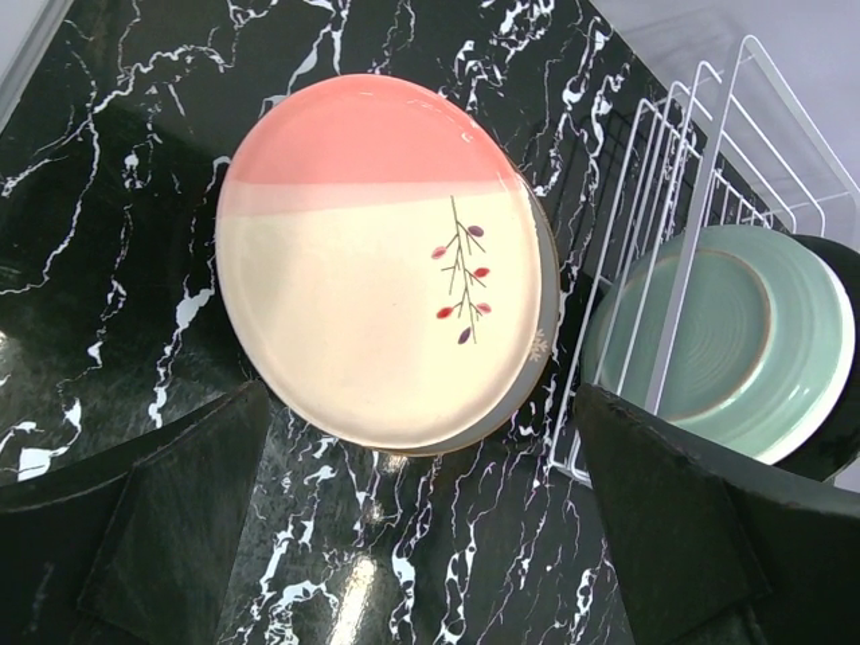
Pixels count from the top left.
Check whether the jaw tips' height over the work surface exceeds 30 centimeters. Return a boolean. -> false
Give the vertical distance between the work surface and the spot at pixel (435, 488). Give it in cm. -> It's 0.0 centimeters up.
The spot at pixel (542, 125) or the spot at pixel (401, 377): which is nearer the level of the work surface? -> It's the spot at pixel (542, 125).
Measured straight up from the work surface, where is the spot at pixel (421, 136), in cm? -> Its height is 6.7 centimeters.
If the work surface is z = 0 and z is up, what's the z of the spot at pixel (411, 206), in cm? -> It's 6.8 centimeters up.
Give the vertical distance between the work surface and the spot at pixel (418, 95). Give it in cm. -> Its height is 6.9 centimeters.
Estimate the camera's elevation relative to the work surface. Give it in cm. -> It's 32.8 centimeters up.
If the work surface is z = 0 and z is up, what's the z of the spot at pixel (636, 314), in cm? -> Its height is 7.7 centimeters.
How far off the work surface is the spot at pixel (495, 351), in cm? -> It's 7.2 centimeters up.
